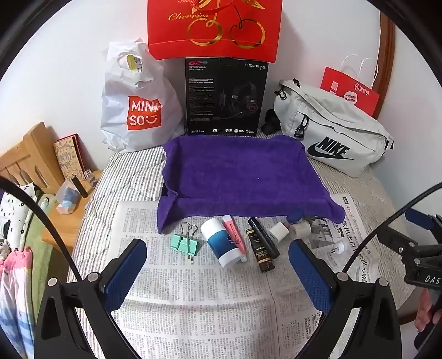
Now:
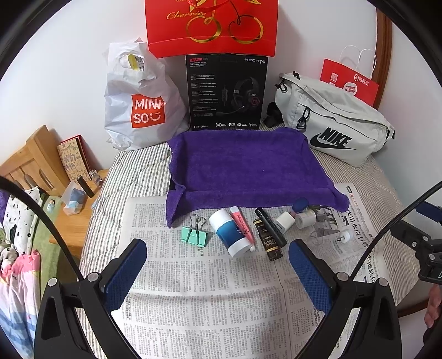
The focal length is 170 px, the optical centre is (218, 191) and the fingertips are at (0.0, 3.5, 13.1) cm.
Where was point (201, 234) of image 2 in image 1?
[192, 242]
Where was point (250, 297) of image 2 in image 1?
[240, 309]
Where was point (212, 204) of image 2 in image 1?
[205, 212]
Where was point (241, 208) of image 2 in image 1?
[233, 217]
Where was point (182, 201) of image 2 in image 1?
[173, 207]
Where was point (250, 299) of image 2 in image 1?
[239, 311]
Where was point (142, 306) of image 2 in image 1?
[130, 312]
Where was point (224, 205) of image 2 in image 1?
[217, 213]
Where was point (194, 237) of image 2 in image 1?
[185, 245]
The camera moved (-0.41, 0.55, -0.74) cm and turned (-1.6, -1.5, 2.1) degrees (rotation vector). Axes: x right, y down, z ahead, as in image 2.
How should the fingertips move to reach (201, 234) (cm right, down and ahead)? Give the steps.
Same point in image 1: (192, 242)
Lens distortion: small
With the camera's turn undone = (192, 242) rotated by (1.6, 1.5, -2.1) degrees = (199, 238)
Shift in y = 238 - 234 = 4 px, too small to triangulate
Depth by eye ≈ 26.2 cm
Right of the camera = (x - centre x) × depth / focal length = (201 - 218) × 26.2 / 170 = -2.6 cm
Down from the camera = (y - centre y) × depth / focal length = (234 - 191) × 26.2 / 170 = 6.6 cm
Offset = (right, down, depth) - fingertips = (-2.6, 6.6, 26.2) - (0.0, 3.5, 13.1) = (-2.6, 3.1, 13.1) cm
If I closed now, would that point be between the fingertips? no
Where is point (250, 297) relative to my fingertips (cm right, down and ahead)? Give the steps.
Same point in image 1: (240, 309)
Lens distortion: too large to triangulate
Depth by eye ≈ 20.5 cm
Right of the camera ≈ 4.6 cm
Down from the camera ≈ 15.1 cm
Offset = (right, down, depth) - fingertips = (4.6, 15.1, 20.5) - (0.0, 3.5, 13.1) = (4.6, 11.6, 7.4) cm
If I closed now, would that point be between the fingertips? no
